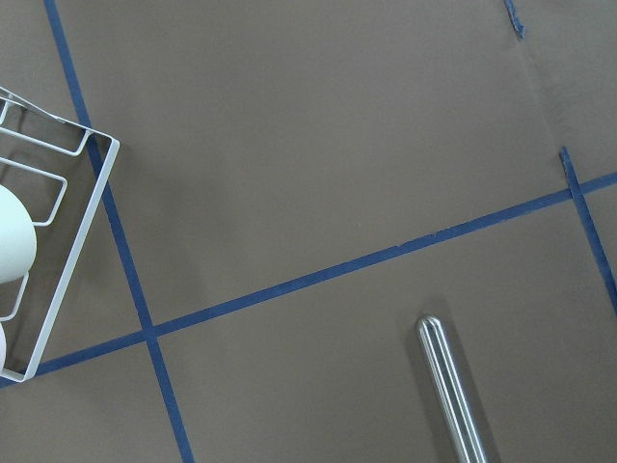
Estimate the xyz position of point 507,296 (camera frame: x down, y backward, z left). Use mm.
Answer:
(55, -395, -175)

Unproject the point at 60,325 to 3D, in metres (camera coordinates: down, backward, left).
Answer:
(0.081, -0.397, 0.221)

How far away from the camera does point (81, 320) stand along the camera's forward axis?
1.304 ft

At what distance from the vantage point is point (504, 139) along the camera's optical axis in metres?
0.403

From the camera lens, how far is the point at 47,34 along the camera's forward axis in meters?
0.413

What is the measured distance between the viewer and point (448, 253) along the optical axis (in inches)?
15.67

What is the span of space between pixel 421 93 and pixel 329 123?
8.8 cm

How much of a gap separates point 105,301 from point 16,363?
95 mm

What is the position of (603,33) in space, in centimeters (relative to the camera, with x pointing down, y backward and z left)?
(-18.4, -40.8, -27.0)

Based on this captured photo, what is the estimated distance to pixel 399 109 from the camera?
1.331ft

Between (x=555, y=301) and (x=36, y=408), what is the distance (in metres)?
0.468

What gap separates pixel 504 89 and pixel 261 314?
299 mm

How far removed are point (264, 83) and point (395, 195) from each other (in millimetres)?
156

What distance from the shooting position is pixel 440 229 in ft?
1.310

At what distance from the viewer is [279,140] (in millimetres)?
405

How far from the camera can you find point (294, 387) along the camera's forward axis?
1.287ft

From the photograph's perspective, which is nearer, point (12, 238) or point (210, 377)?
point (12, 238)

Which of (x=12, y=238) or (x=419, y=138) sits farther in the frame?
(x=419, y=138)

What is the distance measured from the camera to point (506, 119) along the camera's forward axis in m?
0.404

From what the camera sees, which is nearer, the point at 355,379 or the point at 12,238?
the point at 12,238

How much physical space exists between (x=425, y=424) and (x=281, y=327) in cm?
15.0
